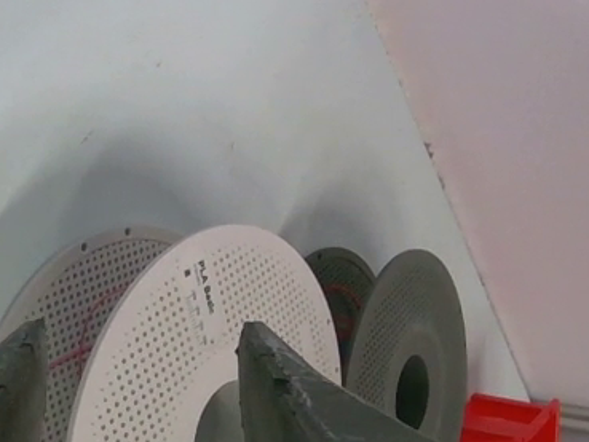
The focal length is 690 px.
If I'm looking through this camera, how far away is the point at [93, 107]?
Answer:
About 32.7 centimeters.
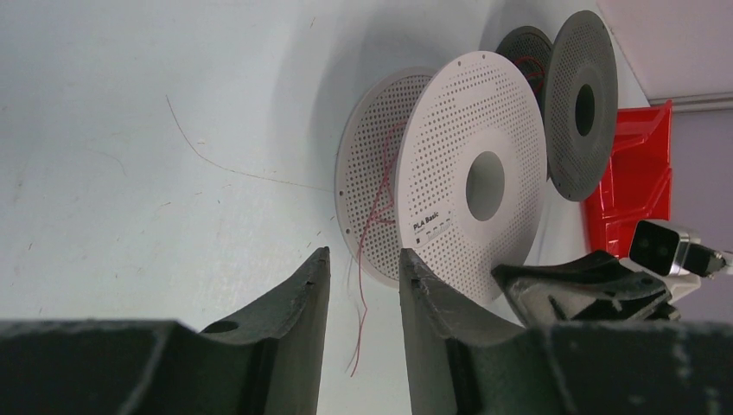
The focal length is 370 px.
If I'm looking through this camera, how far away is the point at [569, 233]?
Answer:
About 57.3 centimeters.
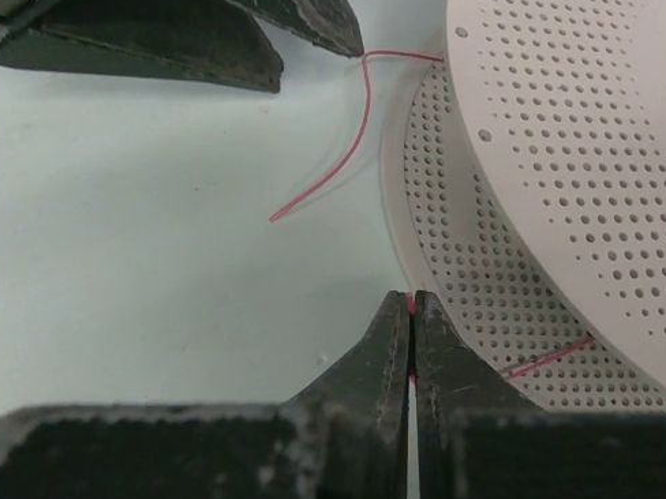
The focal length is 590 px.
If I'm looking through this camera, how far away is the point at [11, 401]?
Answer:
About 15.8 centimeters.
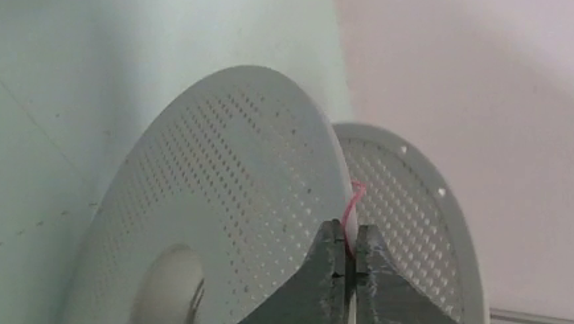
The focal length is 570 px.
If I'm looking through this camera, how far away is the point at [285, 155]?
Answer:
About 19.1 centimeters.
